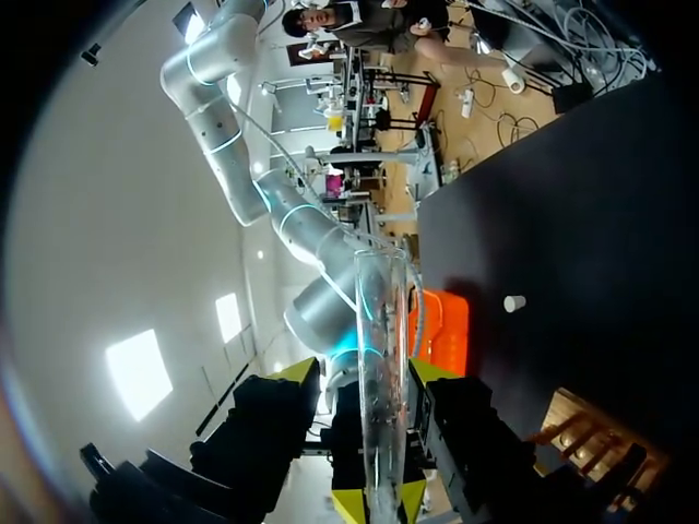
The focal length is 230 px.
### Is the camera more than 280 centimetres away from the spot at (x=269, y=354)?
Yes

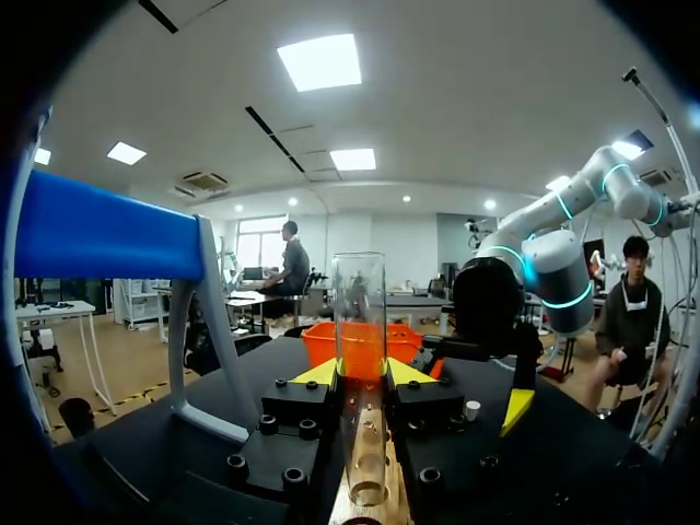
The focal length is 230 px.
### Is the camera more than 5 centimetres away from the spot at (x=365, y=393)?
Yes

